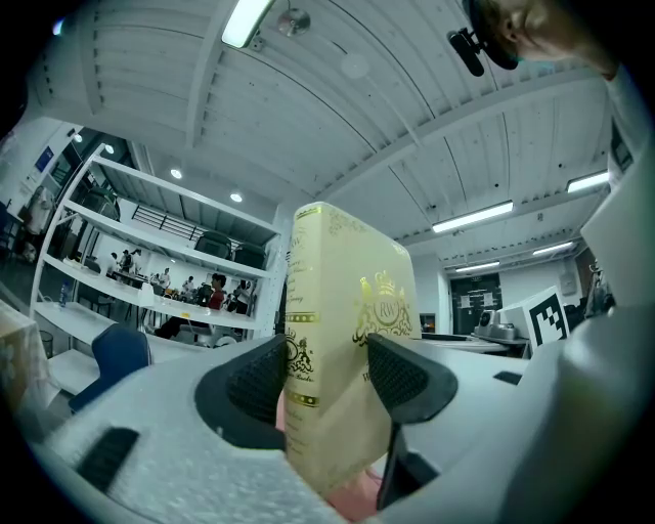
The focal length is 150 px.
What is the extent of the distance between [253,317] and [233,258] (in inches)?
25.54

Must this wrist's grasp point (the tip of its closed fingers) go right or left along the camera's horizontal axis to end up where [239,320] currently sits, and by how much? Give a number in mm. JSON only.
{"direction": "left", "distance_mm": 677}

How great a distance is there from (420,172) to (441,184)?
318 millimetres

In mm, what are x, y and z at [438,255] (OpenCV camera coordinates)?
(3058, -116, 3768)

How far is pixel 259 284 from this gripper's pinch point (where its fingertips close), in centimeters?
164.0

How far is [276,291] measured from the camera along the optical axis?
1650mm

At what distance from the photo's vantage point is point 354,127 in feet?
4.08

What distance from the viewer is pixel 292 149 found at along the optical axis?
1.57 metres

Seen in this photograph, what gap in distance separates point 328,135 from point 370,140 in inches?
17.96

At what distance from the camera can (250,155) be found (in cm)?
163.1

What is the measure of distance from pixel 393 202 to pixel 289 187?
1604 mm

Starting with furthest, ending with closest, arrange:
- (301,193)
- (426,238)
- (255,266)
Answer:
1. (426,238)
2. (301,193)
3. (255,266)

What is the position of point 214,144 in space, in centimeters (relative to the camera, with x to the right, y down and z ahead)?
(-145.9, -146.8, 142.2)

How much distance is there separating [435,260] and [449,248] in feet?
1.70

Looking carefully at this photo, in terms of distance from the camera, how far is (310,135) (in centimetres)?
138.7

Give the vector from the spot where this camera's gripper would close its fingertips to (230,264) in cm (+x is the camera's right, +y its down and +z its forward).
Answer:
(-74.0, -1.5, 93.0)

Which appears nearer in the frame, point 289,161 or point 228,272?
point 228,272

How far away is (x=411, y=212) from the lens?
235.4 cm

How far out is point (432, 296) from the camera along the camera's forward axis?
11.249ft

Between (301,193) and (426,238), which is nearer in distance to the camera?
(301,193)

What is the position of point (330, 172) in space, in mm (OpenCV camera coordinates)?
(17, -1139, 1856)

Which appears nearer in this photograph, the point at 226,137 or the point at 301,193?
the point at 226,137

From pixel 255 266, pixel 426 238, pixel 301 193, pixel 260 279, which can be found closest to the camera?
pixel 255 266

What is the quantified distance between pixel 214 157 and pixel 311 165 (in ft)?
4.18

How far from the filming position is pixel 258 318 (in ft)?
4.58

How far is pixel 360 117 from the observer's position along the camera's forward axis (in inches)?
44.61

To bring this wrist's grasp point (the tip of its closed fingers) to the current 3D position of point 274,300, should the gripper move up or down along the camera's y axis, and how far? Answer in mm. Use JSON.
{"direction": "down", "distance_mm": 395}
